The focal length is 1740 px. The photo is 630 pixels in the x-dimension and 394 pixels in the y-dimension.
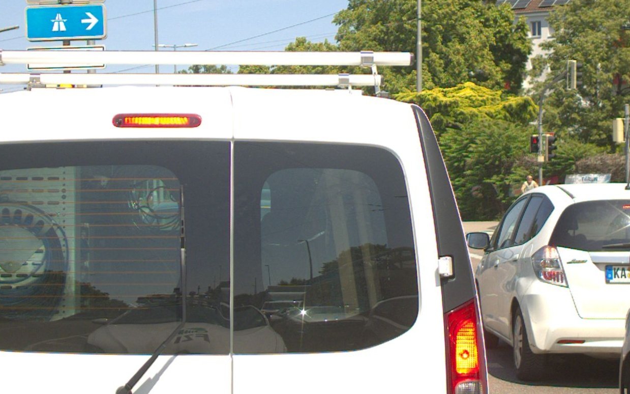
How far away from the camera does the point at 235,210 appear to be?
4344 mm

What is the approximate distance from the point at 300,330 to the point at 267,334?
9 cm

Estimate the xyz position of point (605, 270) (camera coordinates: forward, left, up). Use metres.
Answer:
(12.86, -2.13, -0.53)

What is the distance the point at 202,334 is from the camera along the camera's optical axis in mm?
4432

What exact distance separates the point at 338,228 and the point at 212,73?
2.00 ft

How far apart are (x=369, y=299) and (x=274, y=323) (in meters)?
0.40

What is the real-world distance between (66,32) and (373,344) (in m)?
22.3

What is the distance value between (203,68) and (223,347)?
2.76 ft

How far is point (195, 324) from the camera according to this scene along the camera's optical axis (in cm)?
436

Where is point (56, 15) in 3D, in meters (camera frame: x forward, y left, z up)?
(26.19, 3.90, 2.72)

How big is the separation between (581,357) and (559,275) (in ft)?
2.12

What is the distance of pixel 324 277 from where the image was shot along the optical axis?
17.6 ft

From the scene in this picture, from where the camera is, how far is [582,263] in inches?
510

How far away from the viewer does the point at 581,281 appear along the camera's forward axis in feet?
42.3

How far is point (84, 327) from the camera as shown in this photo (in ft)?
15.6

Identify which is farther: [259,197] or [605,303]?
[605,303]

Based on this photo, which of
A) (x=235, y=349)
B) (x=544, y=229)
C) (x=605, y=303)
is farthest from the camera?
(x=544, y=229)

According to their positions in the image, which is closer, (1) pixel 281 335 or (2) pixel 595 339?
(1) pixel 281 335

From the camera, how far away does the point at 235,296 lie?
4372 millimetres

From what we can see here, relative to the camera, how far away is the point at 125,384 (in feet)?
14.5

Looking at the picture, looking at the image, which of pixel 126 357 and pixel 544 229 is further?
pixel 544 229

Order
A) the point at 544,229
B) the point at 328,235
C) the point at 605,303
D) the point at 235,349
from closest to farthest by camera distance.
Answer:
the point at 235,349 < the point at 328,235 < the point at 605,303 < the point at 544,229

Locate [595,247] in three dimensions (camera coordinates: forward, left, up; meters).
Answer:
(13.35, -2.13, -0.38)
